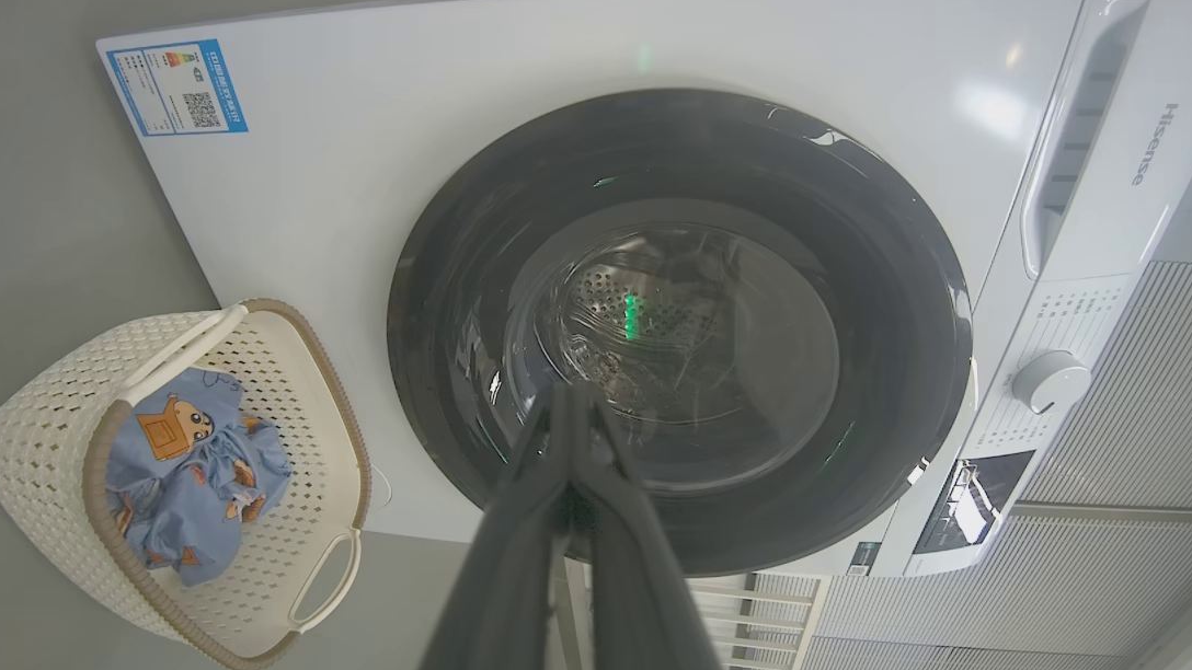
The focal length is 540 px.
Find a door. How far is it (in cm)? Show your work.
Pixel: (455, 280)
Endpoints: (410, 235), (956, 412)
Size in the image = sqrt((956 - 410)^2 + (412 - 235)^2) = 574 px
Real size: about 43.6 cm
Distance from the camera = focal length * real size / size in the image = 540 * 43.6 / 574 = 41.0 cm
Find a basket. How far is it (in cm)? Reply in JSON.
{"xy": [36, 435], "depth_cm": 31.9}
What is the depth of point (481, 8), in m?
0.336
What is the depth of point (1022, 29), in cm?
30.5
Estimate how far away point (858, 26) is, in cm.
31.9
